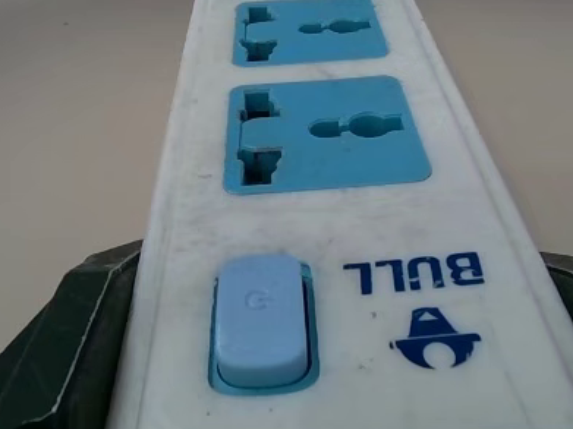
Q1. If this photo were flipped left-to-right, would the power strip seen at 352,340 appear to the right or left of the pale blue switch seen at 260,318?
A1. left

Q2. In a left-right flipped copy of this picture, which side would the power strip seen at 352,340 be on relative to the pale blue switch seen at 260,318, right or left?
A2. left

